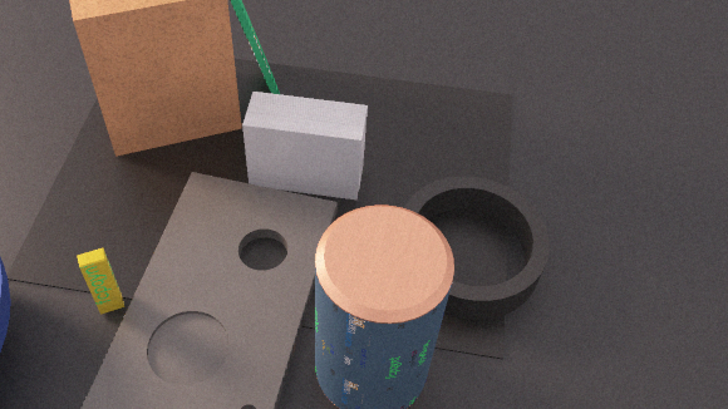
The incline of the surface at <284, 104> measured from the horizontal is 0°.
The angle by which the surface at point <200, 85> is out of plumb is 0°.
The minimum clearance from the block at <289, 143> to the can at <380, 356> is 9.2 centimeters.
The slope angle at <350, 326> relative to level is 90°.
